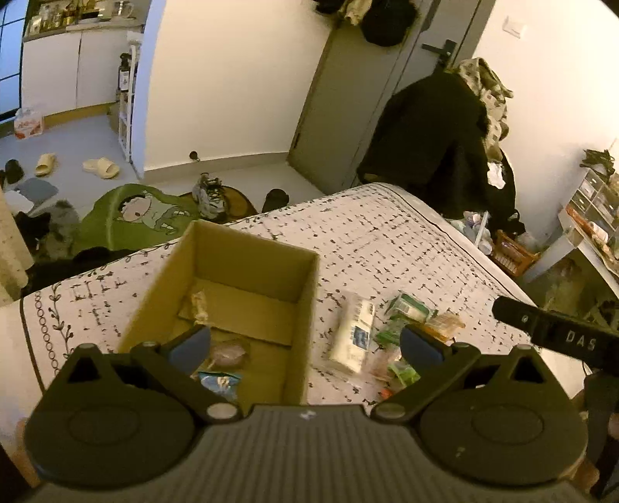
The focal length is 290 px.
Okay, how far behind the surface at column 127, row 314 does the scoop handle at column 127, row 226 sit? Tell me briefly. I can't find the scoop handle in this picture.
Find a blue packet and give the pixel. column 219, row 383
Give the pixel coordinates of a tan packet. column 199, row 306
At which pixel can you see the green rug, and how far away, in m? column 132, row 217, 1.010 m
Give the depth of the surface at column 436, row 219 relative to the camera. Tell me briefly. 0.688 m.
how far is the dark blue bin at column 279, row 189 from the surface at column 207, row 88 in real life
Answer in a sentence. No dark blue bin in view, so I can't say.
